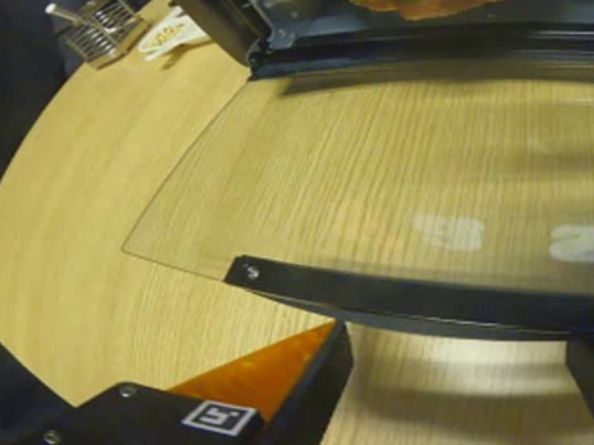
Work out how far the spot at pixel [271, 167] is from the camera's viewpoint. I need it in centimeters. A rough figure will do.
Maybe 24 centimeters.

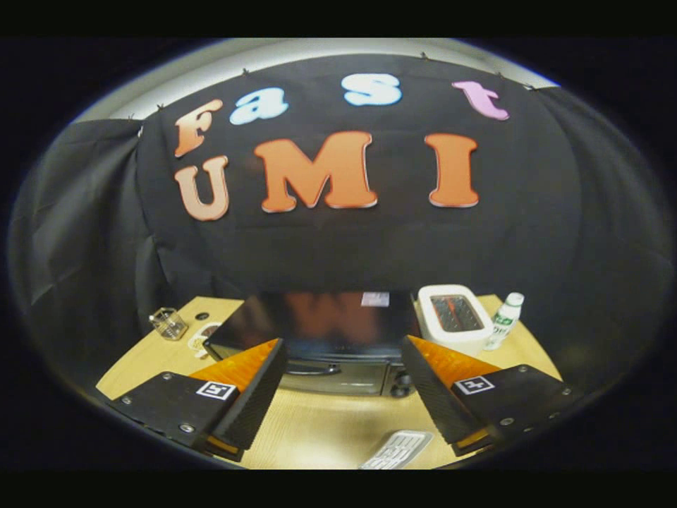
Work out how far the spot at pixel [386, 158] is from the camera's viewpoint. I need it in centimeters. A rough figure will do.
Maybe 58 centimeters.

